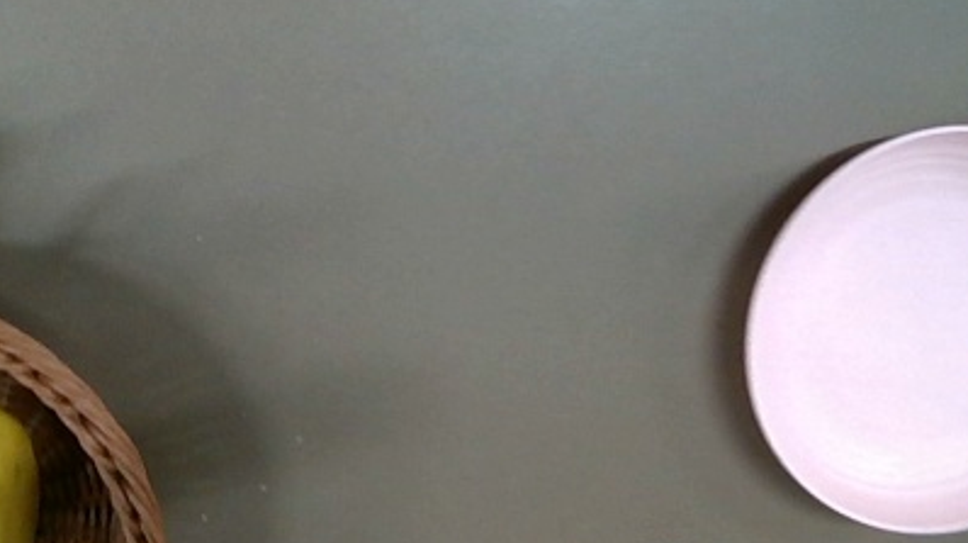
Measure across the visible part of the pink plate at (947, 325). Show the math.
Real size ≈ 19.7 cm
Opposite edges: (946, 127), (946, 529)
Apparent size = 529 − 127 = 402 px
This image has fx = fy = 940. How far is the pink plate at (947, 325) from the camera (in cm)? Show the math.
Depth = focal length × real size ÷ apparent size = 940 × 19.7 ÷ 402 = 46.1 cm
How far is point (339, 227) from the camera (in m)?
0.428
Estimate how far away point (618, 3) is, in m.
0.426
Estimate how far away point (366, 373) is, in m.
0.439
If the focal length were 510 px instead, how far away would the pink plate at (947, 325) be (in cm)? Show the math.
Depth = focal length × real size ÷ apparent size = 510 × 19.7 ÷ 402 = 25.0 cm
